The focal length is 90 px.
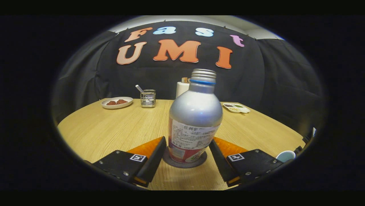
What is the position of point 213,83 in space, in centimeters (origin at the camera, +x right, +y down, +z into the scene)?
(3.2, -2.9, 9.5)

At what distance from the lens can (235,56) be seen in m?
0.645

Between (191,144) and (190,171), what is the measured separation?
0.277 feet

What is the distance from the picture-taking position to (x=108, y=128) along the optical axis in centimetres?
22.2

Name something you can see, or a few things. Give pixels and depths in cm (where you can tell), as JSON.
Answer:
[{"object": "blue cup", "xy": [285, 156]}, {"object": "food plate", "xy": [117, 102]}, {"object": "wooden counter", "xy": [99, 128]}, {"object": "dark coaster", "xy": [187, 165]}, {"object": "silver bottle", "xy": [195, 114], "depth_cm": 9.0}, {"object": "table", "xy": [114, 128], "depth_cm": 22.6}]

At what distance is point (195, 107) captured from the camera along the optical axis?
0.300 feet

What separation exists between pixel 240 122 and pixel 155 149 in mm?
386

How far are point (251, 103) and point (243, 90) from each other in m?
0.197

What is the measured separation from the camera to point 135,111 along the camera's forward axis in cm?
39.1

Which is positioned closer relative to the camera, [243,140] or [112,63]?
[243,140]

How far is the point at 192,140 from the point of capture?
100 mm

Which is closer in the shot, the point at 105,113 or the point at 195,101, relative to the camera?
the point at 195,101

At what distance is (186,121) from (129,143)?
0.612 ft

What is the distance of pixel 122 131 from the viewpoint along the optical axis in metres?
0.223

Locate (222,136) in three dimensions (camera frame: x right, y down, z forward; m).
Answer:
(0.119, 0.108, 0.264)

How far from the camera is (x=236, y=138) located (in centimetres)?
24.6

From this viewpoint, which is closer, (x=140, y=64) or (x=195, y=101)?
(x=195, y=101)

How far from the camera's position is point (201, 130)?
9.3cm
